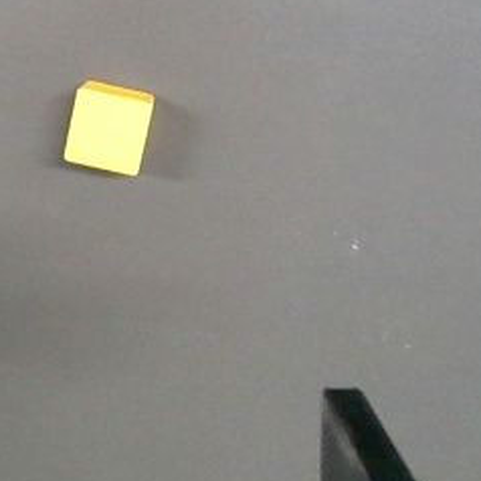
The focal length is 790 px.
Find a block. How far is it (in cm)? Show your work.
Location: (112, 116)
Edges: (100, 167), (118, 86)
Size in pixels = √((118 − 100)² + (167 − 86)²) = 83 px
Real size ≈ 5.5 cm
Distance from the camera = focal length × real size / size in pixels = 790 × 5.5 / 83 = 52.3 cm
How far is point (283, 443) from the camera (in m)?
0.596
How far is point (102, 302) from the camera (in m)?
0.585
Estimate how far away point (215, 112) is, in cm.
55.8
